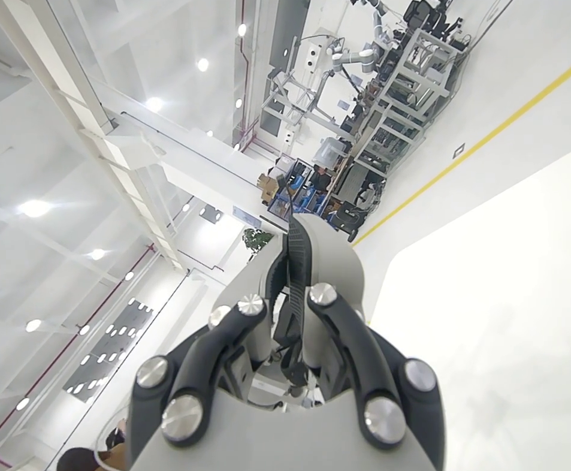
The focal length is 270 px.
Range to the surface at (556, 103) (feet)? approx. 5.0 feet
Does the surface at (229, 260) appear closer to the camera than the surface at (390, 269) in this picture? no
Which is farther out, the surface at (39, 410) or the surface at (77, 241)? the surface at (39, 410)
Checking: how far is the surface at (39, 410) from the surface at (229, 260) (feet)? approx. 16.2 feet
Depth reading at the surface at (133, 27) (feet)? approx. 11.0 feet
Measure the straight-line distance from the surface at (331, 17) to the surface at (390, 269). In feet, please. approx. 19.8 feet
